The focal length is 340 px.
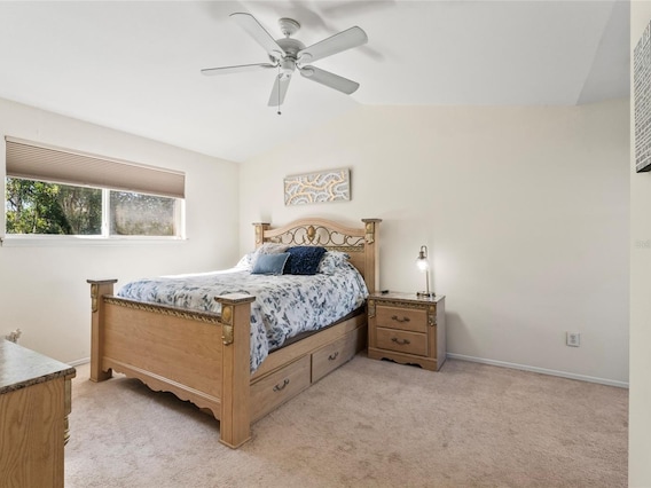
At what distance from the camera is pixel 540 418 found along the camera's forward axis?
7.88 feet

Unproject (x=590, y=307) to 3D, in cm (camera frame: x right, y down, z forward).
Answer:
(227, 55, 307)

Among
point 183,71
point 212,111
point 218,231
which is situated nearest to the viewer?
point 183,71

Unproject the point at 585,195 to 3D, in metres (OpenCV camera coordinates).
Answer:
(2.23, -0.42, 3.08)

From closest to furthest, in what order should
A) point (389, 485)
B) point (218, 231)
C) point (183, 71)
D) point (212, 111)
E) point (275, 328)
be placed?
point (389, 485) < point (275, 328) < point (183, 71) < point (212, 111) < point (218, 231)

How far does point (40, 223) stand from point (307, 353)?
272 cm

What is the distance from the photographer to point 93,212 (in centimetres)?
345

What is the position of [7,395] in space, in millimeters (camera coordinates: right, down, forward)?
(-770, 367, 797)

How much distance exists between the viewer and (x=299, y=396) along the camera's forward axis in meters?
2.63

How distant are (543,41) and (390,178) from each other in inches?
75.3

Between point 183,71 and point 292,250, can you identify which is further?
point 292,250

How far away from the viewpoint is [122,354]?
2.67m

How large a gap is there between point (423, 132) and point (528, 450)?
2.95 m

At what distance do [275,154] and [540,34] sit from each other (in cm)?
332

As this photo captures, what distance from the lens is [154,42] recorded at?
244 cm

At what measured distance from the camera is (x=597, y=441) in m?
2.14

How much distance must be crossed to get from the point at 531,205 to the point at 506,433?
2.03 m

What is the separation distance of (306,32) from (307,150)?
207 centimetres

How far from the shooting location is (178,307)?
237cm

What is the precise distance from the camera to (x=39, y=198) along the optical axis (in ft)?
10.1

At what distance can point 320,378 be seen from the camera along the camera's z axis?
296cm
